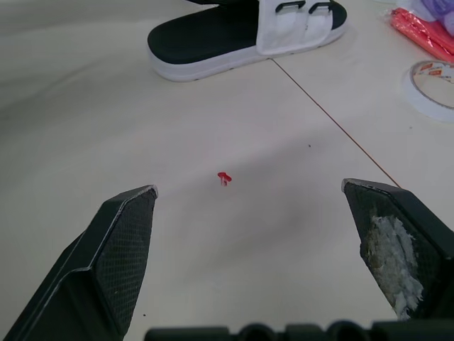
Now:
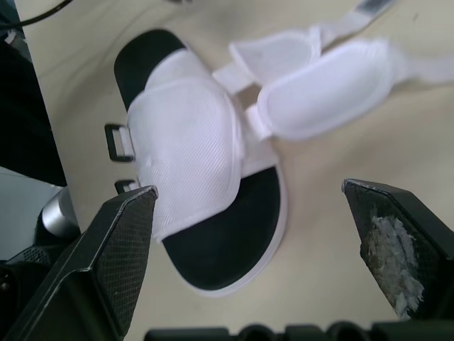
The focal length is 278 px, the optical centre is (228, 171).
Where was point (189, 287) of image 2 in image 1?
out of view
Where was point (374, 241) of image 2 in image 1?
on the gripper
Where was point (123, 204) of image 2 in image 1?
on the gripper
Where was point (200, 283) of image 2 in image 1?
out of view
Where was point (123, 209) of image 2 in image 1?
on the gripper
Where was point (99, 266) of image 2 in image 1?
on the gripper
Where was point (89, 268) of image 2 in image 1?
on the gripper
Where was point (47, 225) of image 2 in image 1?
out of view
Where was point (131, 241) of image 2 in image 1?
on the gripper
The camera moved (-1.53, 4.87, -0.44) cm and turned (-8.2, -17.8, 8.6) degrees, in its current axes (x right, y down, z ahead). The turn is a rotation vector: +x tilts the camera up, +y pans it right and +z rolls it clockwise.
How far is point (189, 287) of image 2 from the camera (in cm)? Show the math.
Same point in image 1: out of view, so can't triangulate
Estimated depth ≈ 18.3 cm
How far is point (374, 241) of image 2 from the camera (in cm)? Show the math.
Same point in image 1: it moves with the camera, so can't triangulate
Estimated depth ≈ 8.2 cm
